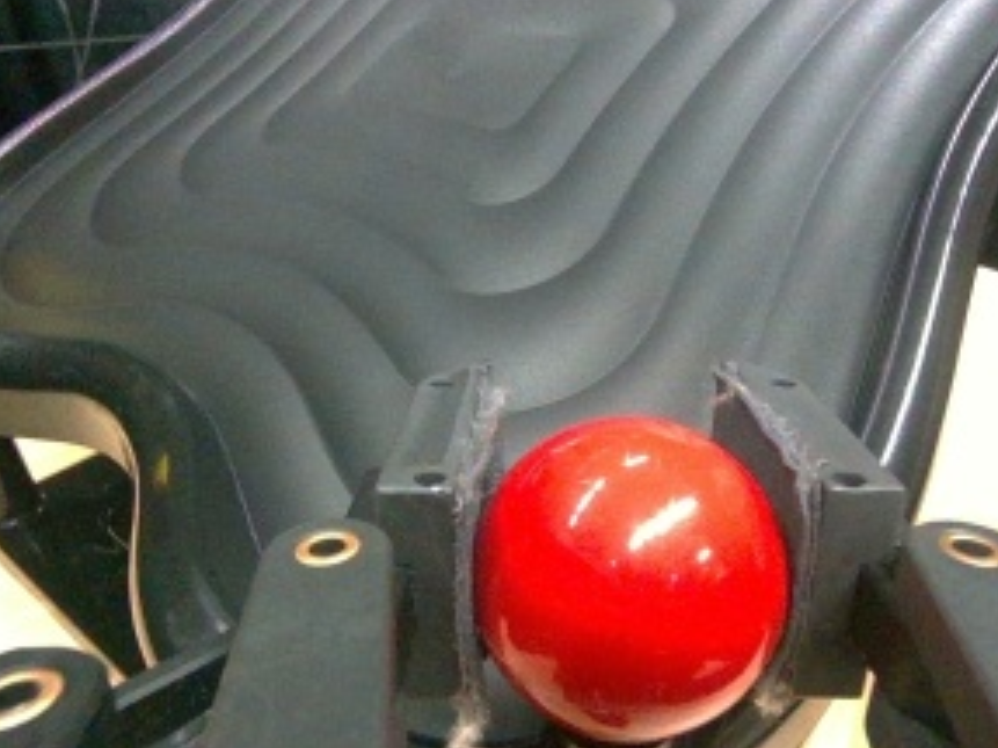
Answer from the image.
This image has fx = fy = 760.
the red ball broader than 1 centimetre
Yep.
